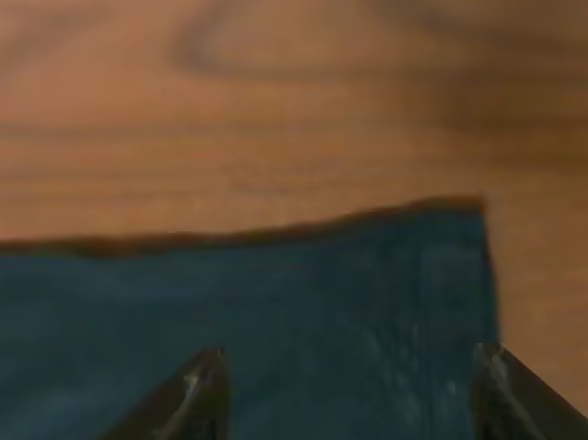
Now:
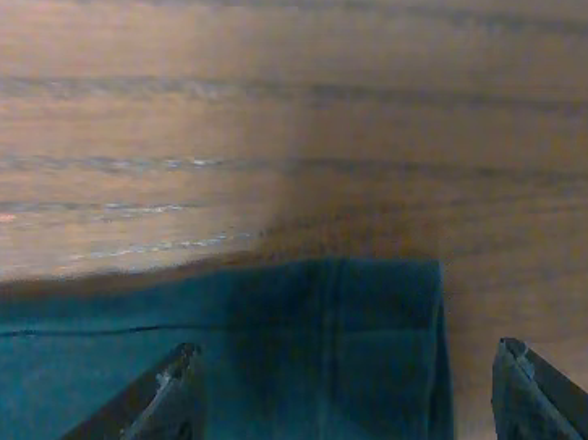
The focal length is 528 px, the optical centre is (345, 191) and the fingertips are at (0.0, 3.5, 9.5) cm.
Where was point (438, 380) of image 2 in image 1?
[485, 272]
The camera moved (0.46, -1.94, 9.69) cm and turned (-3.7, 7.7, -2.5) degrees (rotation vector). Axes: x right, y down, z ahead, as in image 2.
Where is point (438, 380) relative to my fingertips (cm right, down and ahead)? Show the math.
Match in image 1: (485, 272)
Lens distortion: small
With the camera's turn undone = (485, 272) rotated by (3.7, -7.7, 2.5) degrees = (408, 240)
Parallax in y = 240 - 380 = -140 px
Pixels from centre = 240 - 191 = 49 px
Depth = (focal length * move down - pixels from centre * move ahead) / parallax = (528 * (-1.94) - 49 * 9.69) / (-140) = (-1024.32 - 474.81) / (-140) = -1499.13 / (-140) = 10.7 cm
Right of the camera = (x - centre x) * depth / focal length = (438 - 345) * 10.7 / 528 = 1.9 cm
Down from the camera = (y - centre y) * depth / focal length = (380 - 191) * 10.7 / 528 = 3.8 cm
Offset = (right, down, depth) - fingertips = (1.9, 3.8, 10.7) - (0.0, 3.5, 9.5) = (1.9, 0.3, 1.2) cm
Between the fingers? maybe
